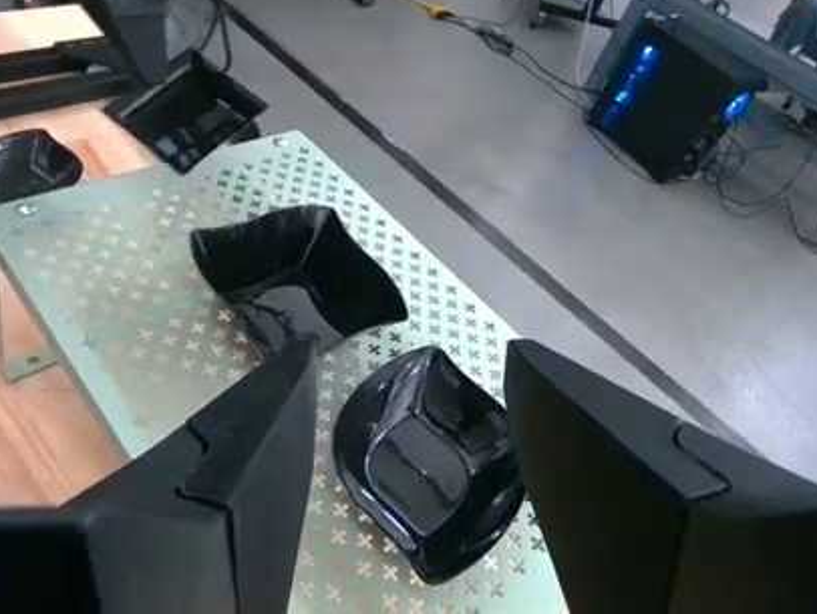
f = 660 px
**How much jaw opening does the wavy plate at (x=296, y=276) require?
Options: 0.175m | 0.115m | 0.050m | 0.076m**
0.076m

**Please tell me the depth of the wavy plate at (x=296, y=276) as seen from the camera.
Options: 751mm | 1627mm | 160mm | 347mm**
347mm

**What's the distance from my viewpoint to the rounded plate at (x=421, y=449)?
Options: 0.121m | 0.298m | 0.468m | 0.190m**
0.298m

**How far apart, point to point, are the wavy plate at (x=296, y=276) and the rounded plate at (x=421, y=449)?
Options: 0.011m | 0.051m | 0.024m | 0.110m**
0.110m

